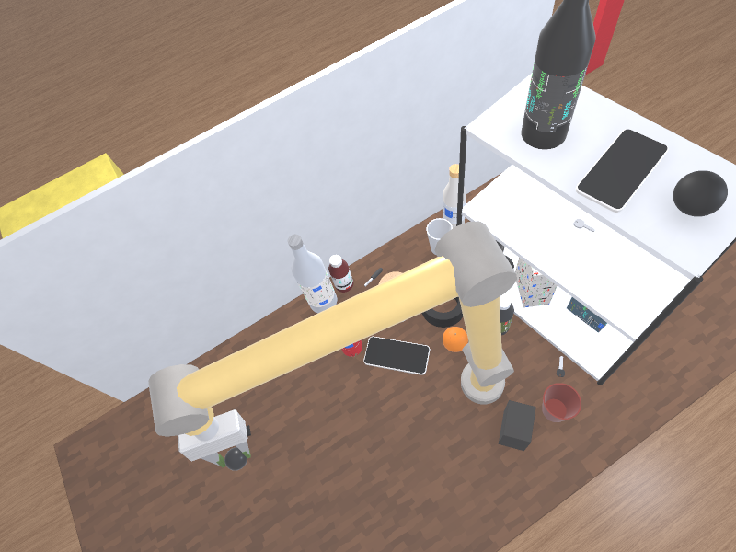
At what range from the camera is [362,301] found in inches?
26.06

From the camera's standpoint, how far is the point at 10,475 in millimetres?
1986

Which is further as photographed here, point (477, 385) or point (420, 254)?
point (420, 254)

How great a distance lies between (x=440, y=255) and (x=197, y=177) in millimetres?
822

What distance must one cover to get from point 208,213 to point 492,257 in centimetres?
96.2

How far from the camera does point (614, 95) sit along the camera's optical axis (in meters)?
2.533

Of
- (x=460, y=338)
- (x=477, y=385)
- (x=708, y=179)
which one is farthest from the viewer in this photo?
(x=460, y=338)

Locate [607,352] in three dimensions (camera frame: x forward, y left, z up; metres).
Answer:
(1.161, -0.558, -0.179)

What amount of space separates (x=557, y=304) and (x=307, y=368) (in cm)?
64.2

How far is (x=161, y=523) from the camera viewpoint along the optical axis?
1.120 m

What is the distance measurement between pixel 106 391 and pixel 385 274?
1.077 metres

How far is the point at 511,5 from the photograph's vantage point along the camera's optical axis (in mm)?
1402

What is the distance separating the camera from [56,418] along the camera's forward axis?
6.819 ft

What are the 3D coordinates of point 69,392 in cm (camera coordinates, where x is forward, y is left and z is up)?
(212.8, 127.5, -49.7)

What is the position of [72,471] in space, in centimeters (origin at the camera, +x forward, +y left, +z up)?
(120.2, 71.4, -47.2)

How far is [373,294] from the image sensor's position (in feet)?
2.160

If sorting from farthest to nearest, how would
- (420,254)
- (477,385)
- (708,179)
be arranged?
(420,254) → (477,385) → (708,179)

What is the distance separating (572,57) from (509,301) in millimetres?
561

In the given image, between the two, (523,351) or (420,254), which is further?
(420,254)

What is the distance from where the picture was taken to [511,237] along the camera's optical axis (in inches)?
41.64

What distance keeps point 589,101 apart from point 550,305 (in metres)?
0.522

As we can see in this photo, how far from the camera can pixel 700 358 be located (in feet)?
3.741
